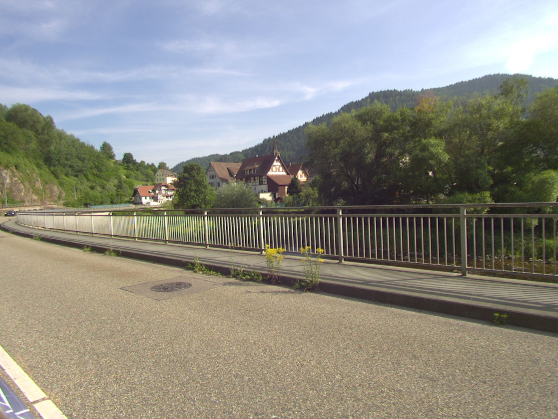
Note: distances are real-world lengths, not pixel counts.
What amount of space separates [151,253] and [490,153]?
3852cm

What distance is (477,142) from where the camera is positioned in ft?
118

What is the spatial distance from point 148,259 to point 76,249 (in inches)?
222

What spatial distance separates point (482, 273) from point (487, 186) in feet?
119

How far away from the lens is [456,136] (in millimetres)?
39235

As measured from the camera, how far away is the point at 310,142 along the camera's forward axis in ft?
166

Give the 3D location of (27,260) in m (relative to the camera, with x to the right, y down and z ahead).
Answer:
(-7.90, 1.55, 10.73)

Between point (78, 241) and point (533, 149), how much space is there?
43631 mm

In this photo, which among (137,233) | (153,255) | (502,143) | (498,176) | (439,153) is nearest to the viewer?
(153,255)

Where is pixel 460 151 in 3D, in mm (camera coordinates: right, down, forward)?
(19343, -5979, 37610)

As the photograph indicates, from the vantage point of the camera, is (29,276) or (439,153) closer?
(29,276)

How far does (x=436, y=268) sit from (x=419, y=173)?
33.2 metres

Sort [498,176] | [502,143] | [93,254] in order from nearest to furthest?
[93,254] → [498,176] → [502,143]

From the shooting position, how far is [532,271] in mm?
5381

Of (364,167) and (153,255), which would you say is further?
(364,167)

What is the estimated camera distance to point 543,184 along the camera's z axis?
105 feet

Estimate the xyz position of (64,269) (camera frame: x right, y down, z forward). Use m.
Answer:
(-5.59, 1.52, 8.95)

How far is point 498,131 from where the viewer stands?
35.6 meters

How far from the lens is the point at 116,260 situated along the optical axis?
1027 centimetres

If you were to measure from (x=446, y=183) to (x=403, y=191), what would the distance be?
9.23 metres

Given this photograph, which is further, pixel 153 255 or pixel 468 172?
pixel 468 172

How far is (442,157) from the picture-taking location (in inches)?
1384

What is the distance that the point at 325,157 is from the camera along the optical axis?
48086 millimetres
